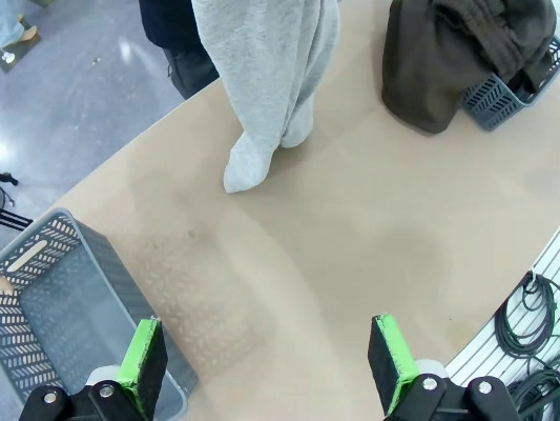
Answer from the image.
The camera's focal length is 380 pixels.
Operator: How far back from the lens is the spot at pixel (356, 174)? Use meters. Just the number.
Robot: 0.581
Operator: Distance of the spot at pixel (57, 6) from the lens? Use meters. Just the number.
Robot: 1.691
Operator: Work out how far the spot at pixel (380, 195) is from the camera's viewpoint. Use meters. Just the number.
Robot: 0.575
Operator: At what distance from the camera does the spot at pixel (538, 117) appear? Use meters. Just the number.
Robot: 0.619
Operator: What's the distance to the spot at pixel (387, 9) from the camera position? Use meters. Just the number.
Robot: 0.658
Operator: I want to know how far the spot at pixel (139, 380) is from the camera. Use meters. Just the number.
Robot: 0.103
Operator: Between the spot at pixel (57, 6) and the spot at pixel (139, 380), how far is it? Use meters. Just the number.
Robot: 2.347
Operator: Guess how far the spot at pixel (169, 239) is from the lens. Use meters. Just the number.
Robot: 0.554
